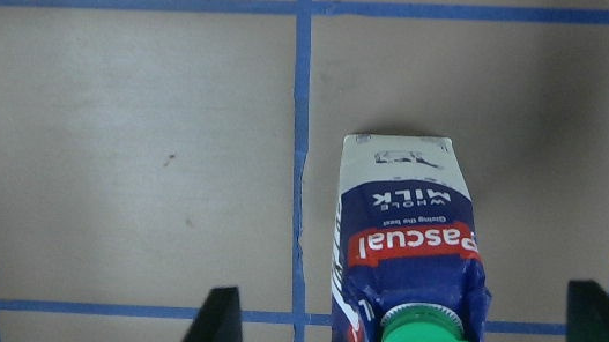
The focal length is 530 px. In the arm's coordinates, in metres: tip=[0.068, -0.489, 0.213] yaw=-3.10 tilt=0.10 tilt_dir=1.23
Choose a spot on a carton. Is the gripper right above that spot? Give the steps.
Carton: pixel (407, 247)
Going straight down, the gripper lands at: (394, 188)
Error right in the picture ≈ 0.005 m
Error up in the picture ≈ -0.010 m
Picture right, in the arm's axes = (cos(yaw), sin(yaw)) = (cos(-3.10), sin(-3.10)) = (-0.999, -0.042)
Picture up, in the arm's axes = (-sin(yaw), cos(yaw)) = (0.042, -0.999)
Move = error right * picture right + error up * picture up = 0.005 * (-0.999, -0.042) + (-0.010) * (0.042, -0.999) = (-0.005, 0.010) m
Target = tip + move = (0.068, -0.489) + (-0.005, 0.010) = (0.063, -0.479) m
Length of the move = sqrt((-0.005)^2 + 0.010^2) = 0.011 m
Lined up (within 0.02 m)? 0.011 < 0.02, so yes
